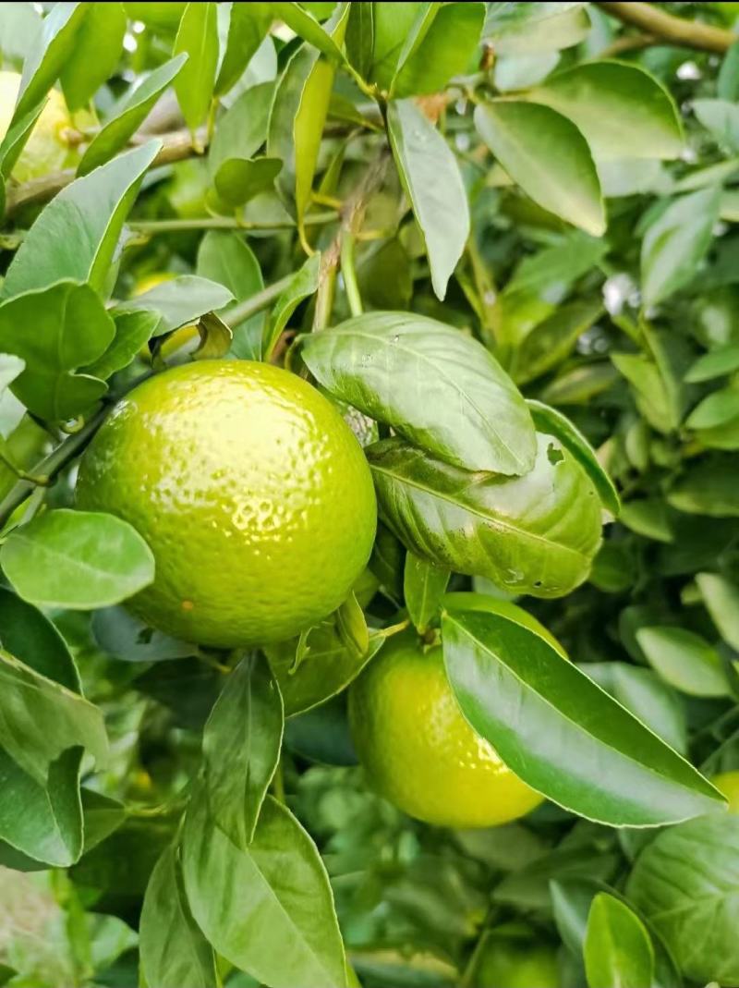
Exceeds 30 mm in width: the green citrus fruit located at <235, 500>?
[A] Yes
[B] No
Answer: A
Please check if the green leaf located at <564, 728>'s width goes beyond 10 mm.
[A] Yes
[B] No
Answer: A
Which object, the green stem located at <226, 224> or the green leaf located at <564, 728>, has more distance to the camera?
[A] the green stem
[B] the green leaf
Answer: A
